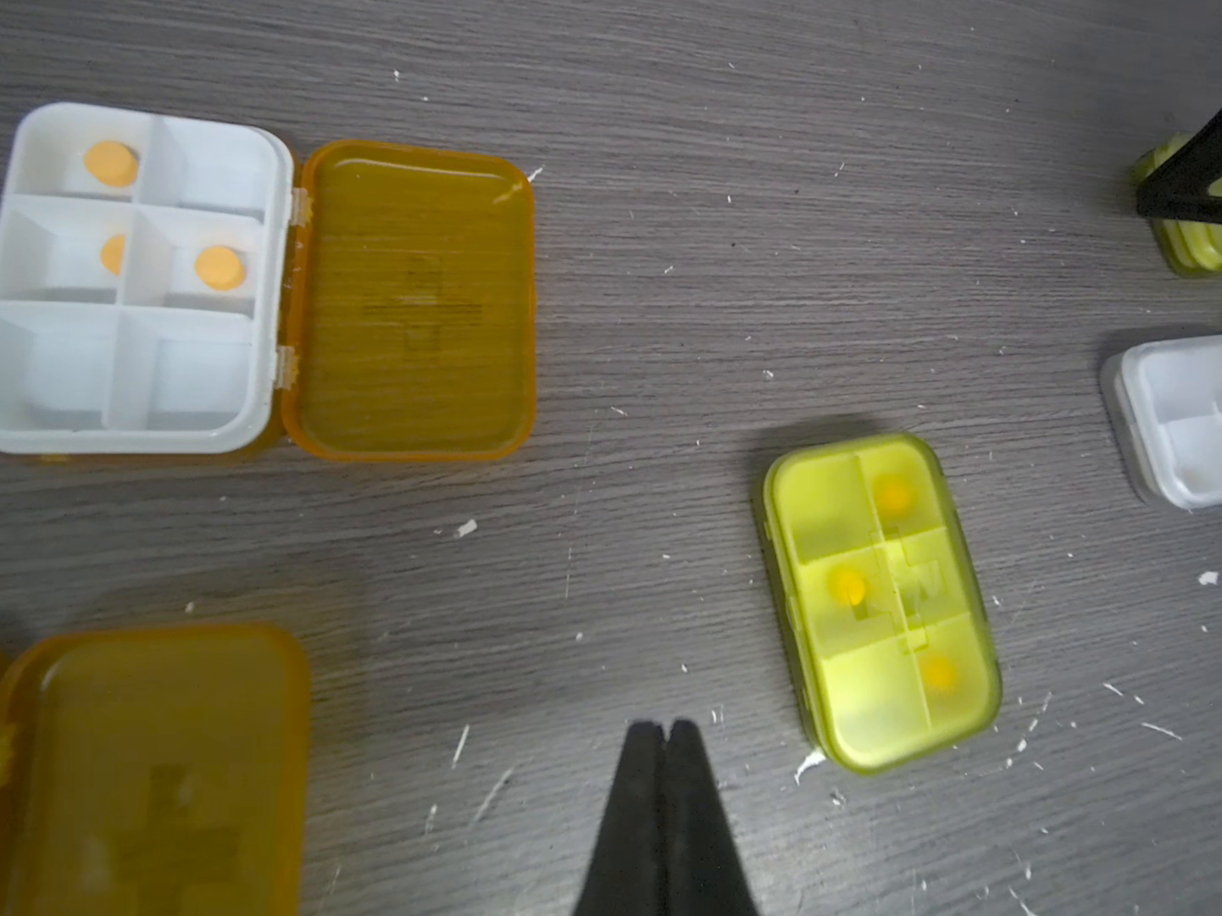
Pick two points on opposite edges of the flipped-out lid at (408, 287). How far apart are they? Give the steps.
Real size ≈ 9.9 cm
Edges: (408, 147), (408, 459)
Apparent size = 459 - 147 = 312 px
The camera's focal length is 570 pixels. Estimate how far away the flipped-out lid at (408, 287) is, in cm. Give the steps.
Depth = focal length × real size / apparent size = 570 × 9.9 / 312 = 18.1 cm
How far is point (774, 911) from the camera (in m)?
0.17
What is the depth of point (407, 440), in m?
0.17
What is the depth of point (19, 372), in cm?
14.4
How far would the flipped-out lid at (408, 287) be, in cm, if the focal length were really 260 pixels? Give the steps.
Depth = focal length × real size / apparent size = 260 × 9.9 / 312 = 8.2 cm
